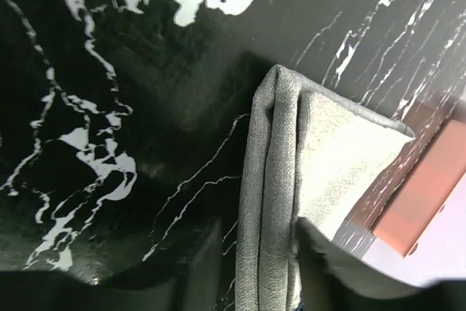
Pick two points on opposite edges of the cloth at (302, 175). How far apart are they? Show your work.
Actual size ≈ 12.6 cm
Opposite edges: (235, 308), (343, 97)
Size in pixels = √((343 − 235)² + (308 − 97)²) = 237 px
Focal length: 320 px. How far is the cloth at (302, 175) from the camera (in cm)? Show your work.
Depth = focal length × actual size ÷ size in pixels = 320 × 12.6 ÷ 237 = 17.0 cm
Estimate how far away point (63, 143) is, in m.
0.080
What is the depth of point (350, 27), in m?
0.156
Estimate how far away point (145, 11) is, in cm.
7.7
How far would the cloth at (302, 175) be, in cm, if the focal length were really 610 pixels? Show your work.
Depth = focal length × actual size ÷ size in pixels = 610 × 12.6 ÷ 237 = 32.4 cm
